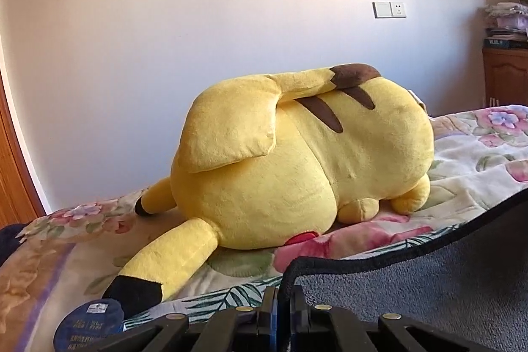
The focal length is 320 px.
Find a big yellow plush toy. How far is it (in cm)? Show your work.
Location: (277, 157)
Edge pixels: (220, 82), (280, 245)
Size in the image = sqrt((280 - 220)**2 + (245 - 82)**2) = 174 px
Physical size ~ 21.8 cm
Depth = focal length * physical size / size in the image = 320 * 21.8 / 174 = 40.1 cm
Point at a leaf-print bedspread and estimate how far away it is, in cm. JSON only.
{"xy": [490, 153], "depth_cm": 55.7}
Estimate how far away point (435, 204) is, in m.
0.436
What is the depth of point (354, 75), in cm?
39.1
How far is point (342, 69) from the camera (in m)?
0.390
